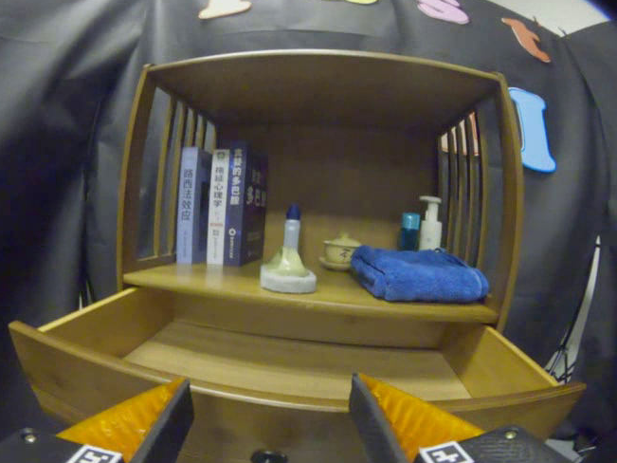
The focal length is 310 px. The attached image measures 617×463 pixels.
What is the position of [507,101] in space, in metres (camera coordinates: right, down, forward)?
(0.298, -0.230, 0.348)

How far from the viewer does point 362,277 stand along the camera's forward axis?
461mm

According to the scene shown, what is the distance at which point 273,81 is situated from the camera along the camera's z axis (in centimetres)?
48.3

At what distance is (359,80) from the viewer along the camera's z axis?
0.46m

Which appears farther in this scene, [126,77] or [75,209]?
[126,77]

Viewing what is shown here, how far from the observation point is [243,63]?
417 mm

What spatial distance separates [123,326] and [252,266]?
279 mm

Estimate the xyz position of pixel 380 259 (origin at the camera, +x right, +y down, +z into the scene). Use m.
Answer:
(0.102, 0.043, 0.429)

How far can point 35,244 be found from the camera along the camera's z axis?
0.50m

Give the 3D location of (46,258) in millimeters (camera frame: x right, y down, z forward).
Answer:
(-600, 51, 528)

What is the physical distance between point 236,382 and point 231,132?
652mm

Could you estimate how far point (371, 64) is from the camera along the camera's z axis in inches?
16.06

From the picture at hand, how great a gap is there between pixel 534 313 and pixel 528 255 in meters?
0.21

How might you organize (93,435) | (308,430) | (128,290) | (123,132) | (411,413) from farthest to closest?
(123,132) > (128,290) > (308,430) > (411,413) > (93,435)

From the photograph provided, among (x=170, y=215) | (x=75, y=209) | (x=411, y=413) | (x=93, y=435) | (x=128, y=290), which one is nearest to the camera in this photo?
(x=93, y=435)

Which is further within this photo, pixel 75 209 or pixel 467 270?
pixel 75 209

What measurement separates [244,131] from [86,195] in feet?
1.47

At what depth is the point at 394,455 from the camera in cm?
7.0

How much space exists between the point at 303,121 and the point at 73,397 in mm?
718

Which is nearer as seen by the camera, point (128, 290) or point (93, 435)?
point (93, 435)

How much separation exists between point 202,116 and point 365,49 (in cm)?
51.0

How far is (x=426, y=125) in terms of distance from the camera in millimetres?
628

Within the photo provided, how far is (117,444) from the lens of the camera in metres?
0.06
